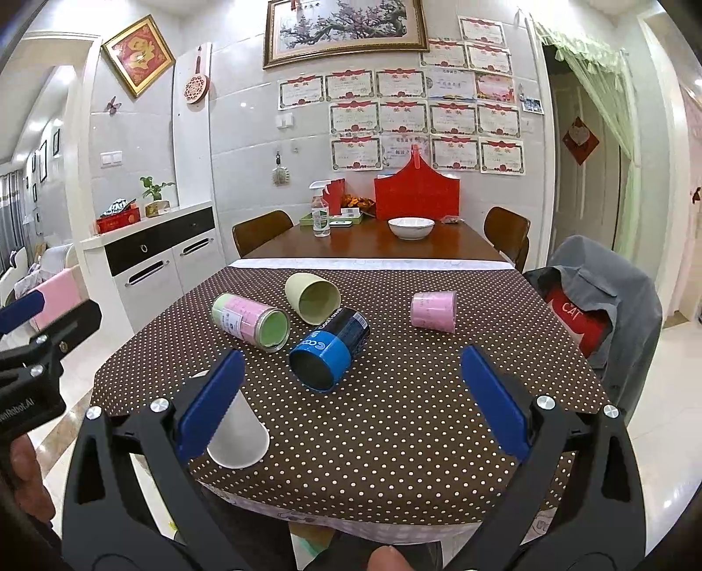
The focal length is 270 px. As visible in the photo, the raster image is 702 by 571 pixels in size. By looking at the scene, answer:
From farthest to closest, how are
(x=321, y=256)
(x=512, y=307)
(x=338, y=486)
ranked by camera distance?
(x=321, y=256) → (x=512, y=307) → (x=338, y=486)

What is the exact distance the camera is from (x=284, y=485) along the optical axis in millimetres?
191

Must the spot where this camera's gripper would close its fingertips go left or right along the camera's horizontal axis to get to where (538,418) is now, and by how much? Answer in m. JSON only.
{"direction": "right", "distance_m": 0.055}

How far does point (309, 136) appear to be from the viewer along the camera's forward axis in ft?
4.592

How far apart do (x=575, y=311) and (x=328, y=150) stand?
1390mm

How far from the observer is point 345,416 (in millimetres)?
277

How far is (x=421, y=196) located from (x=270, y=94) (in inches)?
43.16

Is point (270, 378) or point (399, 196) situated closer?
point (270, 378)

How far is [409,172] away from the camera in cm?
120.3

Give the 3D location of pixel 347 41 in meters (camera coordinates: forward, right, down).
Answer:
(1.126, -0.032, -1.307)

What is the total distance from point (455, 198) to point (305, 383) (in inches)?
45.66

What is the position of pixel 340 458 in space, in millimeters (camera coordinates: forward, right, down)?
(223, -13, 185)

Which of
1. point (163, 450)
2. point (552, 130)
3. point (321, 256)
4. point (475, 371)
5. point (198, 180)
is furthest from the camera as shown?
point (198, 180)

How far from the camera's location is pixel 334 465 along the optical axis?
0.214 meters

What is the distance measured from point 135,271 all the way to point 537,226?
2223 millimetres

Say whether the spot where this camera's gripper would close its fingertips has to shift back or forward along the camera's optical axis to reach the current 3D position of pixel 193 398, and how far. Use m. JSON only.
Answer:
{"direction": "back", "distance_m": 0.059}

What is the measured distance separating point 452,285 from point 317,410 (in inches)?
16.23

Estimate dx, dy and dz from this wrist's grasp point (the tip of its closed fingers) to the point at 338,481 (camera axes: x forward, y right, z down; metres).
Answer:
(0.067, -0.014, 0.159)

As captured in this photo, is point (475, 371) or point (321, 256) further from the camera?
point (321, 256)

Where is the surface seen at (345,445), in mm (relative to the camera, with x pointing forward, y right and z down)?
(239, -8, 180)

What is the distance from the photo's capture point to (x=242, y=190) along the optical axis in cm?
159.0

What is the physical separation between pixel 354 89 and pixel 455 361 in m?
1.458

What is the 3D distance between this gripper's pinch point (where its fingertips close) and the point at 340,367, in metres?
0.193

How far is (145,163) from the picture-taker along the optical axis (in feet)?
4.199

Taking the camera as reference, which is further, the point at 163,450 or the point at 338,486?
the point at 338,486

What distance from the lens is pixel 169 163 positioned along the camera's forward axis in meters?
1.503

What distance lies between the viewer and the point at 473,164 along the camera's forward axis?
51.27 inches
